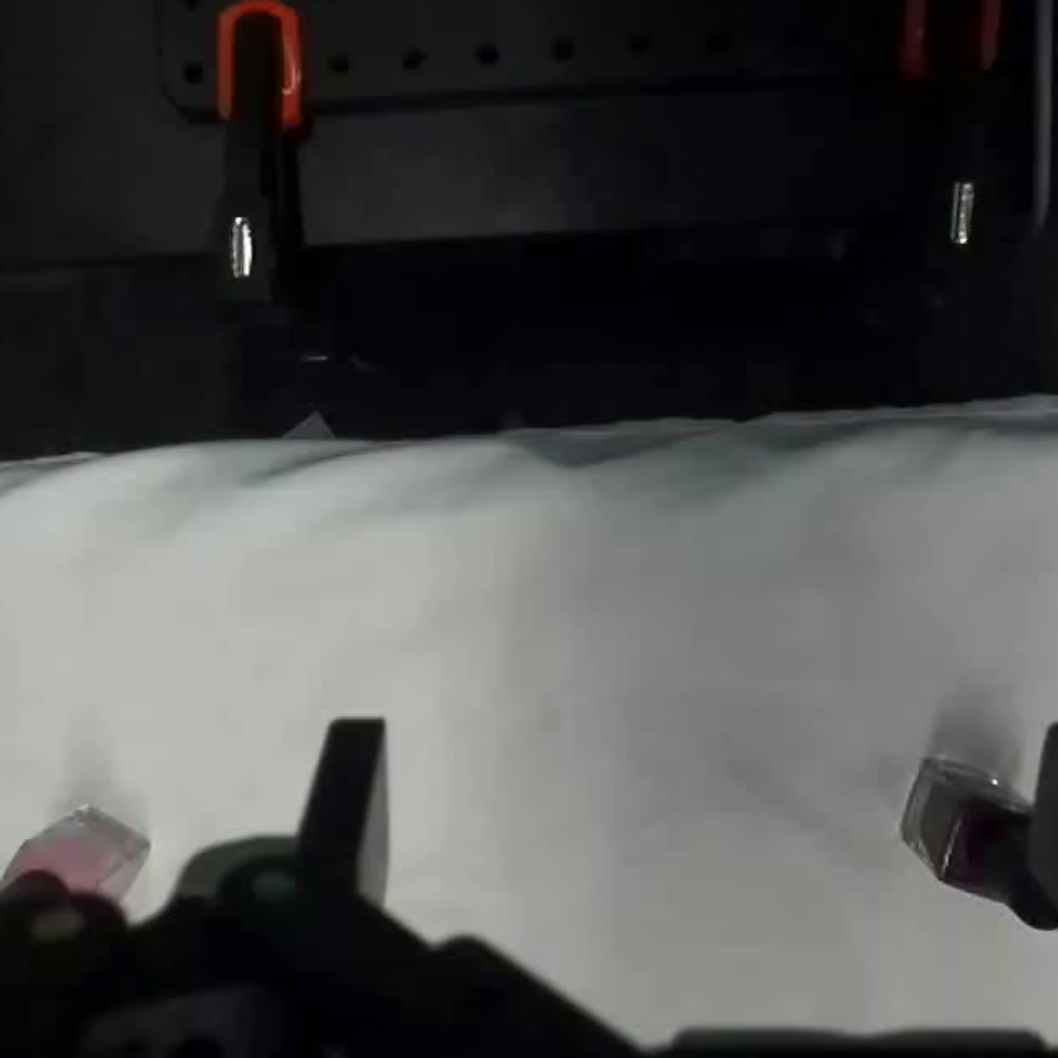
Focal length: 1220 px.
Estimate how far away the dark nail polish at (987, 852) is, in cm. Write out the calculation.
Real size ≈ 3.0 cm
Opposite edges: (968, 893), (1016, 795)
Size in the image = √((1016 − 968)² + (893 − 795)²) = 109 px
Distance from the camera = focal length × real size / size in the image = 1220 × 3.0 / 109 = 33.6 cm
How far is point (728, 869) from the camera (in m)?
0.381
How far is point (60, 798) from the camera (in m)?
0.401
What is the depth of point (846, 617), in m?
0.371
